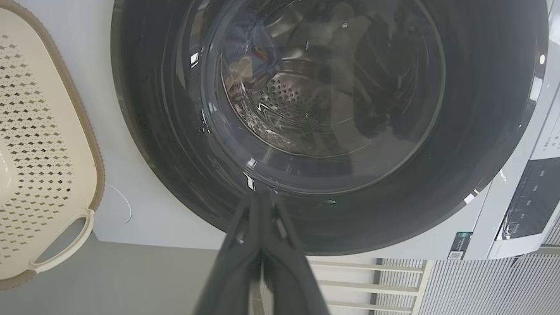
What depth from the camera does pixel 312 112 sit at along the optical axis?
413 mm

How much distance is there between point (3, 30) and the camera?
12.94 inches

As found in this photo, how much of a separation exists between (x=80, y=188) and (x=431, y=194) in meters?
0.478

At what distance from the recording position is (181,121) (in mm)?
377

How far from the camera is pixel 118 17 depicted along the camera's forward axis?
0.314 m

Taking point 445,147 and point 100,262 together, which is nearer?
point 445,147

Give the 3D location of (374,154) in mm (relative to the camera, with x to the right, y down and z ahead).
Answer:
(122, -4, 408)

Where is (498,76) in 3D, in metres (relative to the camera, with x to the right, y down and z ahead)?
(0.211, -0.078, 0.301)

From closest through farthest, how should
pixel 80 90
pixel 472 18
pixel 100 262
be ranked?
pixel 472 18 → pixel 80 90 → pixel 100 262

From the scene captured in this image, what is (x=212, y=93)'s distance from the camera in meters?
0.397

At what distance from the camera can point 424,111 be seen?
366mm

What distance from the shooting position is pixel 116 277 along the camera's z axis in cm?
67.2

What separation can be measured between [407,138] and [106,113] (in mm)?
400

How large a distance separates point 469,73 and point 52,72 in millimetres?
484

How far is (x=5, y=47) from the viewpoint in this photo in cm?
34.8

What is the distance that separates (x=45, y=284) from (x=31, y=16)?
41.4cm

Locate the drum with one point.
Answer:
(283, 107)
